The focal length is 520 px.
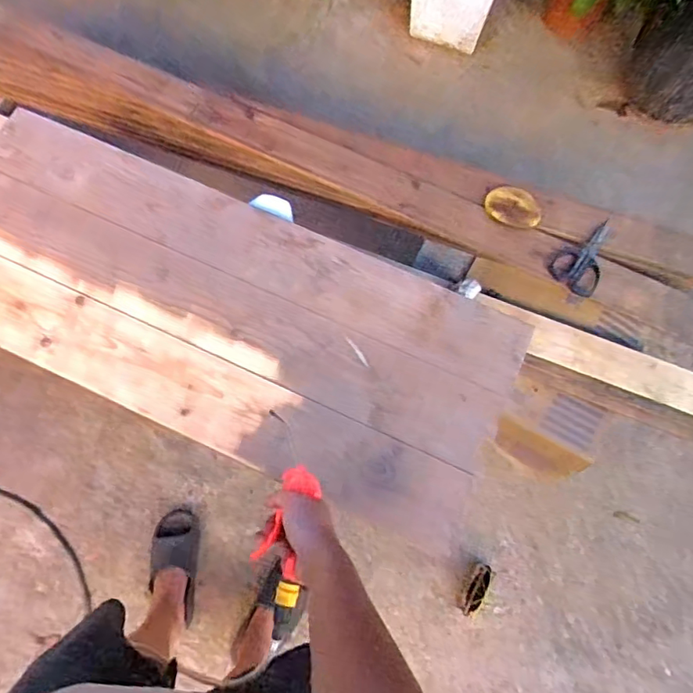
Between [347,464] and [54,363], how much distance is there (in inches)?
17.73

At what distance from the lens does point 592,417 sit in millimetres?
1056

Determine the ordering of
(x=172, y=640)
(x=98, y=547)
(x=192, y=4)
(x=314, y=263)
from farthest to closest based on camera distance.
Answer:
(x=192, y=4) > (x=98, y=547) > (x=172, y=640) > (x=314, y=263)

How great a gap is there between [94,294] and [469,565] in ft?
3.43

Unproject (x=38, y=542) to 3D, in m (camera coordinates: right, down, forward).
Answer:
(-0.768, 0.489, 1.306)

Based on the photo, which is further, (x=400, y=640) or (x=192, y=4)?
(x=192, y=4)

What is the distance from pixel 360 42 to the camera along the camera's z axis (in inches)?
73.71

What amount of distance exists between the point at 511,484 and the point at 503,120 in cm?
105.9

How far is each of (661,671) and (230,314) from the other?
1312 mm

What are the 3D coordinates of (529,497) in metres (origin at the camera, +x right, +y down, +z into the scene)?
(0.458, 0.378, 1.307)

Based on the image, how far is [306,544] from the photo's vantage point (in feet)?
1.95

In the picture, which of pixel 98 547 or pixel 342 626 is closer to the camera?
pixel 342 626

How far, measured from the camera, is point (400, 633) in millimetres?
1221

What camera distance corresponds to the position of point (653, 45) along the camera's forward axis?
5.403 ft

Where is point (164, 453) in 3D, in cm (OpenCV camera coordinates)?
(-47.4, 27.8, 136.3)

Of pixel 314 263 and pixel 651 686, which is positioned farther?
pixel 651 686

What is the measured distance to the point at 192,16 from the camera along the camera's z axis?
164.3 centimetres

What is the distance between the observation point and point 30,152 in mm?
848

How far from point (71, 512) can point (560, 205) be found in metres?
1.33

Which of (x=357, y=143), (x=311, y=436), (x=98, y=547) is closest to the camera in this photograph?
(x=311, y=436)

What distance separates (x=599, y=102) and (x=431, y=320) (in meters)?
1.43

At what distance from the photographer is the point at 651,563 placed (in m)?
1.30

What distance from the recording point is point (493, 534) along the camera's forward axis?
1313 millimetres
